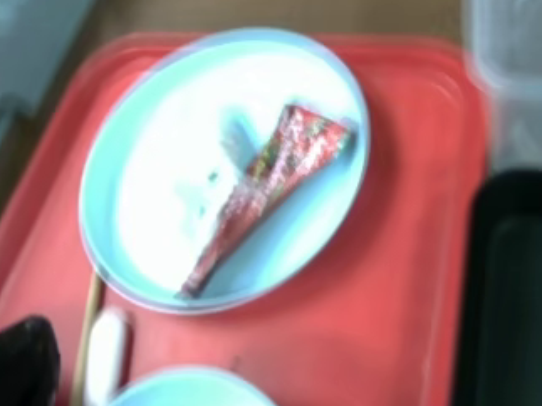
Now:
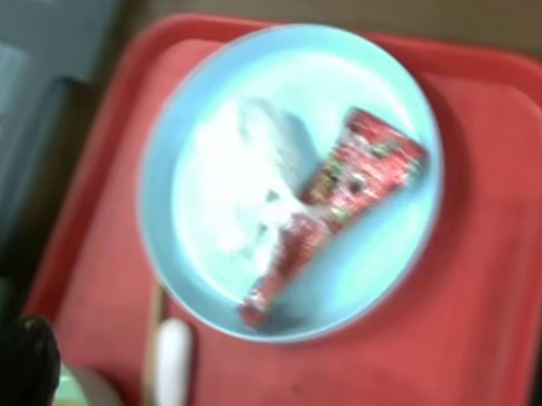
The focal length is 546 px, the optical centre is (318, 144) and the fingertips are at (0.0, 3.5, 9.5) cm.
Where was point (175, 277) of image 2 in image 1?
[113, 264]
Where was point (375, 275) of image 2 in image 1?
[308, 242]
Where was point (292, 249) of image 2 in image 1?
[231, 221]
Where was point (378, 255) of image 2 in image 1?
[312, 224]
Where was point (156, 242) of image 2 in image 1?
[97, 235]
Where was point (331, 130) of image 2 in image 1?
[272, 121]
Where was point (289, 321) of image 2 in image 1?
[225, 292]
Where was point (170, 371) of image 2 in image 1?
[104, 362]
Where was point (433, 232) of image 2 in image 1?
[362, 197]
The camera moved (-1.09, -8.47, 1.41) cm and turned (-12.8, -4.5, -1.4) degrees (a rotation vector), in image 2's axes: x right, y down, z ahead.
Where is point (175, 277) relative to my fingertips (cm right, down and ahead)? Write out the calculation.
In image 1: (113, 264)
Lens distortion: small
With the camera's turn undone = (113, 264) rotated by (12.8, 4.5, 1.4) degrees = (163, 134)
Disparity in y = 134 - 277 = -143 px
Pixels from centre = 134 - 144 = -10 px
Depth = (focal length * move down - pixels from centre * move ahead) / disparity = (546 * (-8.47) - (-10) * 1.41) / (-143) = (-4624.62 - (-14.1)) / (-143) = -4610.52 / (-143) = 32.2 cm
Right of the camera = (x - centre x) * depth / focal length = (175 - 318) * 32.2 / 546 = -8.4 cm
Down from the camera = (y - centre y) * depth / focal length = (277 - 144) * 32.2 / 546 = 7.8 cm
From the fingertips = (right, down, depth) - fingertips = (-8.4, 7.8, 32.2) - (0.0, 3.5, 9.5) = (-8.4, 4.3, 22.7) cm
Between the fingers? no
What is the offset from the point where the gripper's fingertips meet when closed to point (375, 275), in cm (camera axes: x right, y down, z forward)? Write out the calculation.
In image 1: (308, 242)
Lens distortion: small
With the camera's turn undone = (308, 242) rotated by (12.8, 4.5, 1.4) degrees = (350, 119)
Disparity in y = 119 - 275 = -156 px
Pixels from centre = 119 - 144 = -25 px
Depth = (focal length * move down - pixels from centre * move ahead) / disparity = (546 * (-8.47) - (-25) * 1.41) / (-156) = (-4624.62 - (-35.25)) / (-156) = -4589.37 / (-156) = 29.4 cm
Right of the camera = (x - centre x) * depth / focal length = (375 - 318) * 29.4 / 546 = 3.1 cm
Down from the camera = (y - centre y) * depth / focal length = (275 - 144) * 29.4 / 546 = 7.1 cm
From the fingertips = (right, down, depth) - fingertips = (3.1, 7.1, 29.4) - (0.0, 3.5, 9.5) = (3.1, 3.6, 19.9) cm
Between the fingers? no
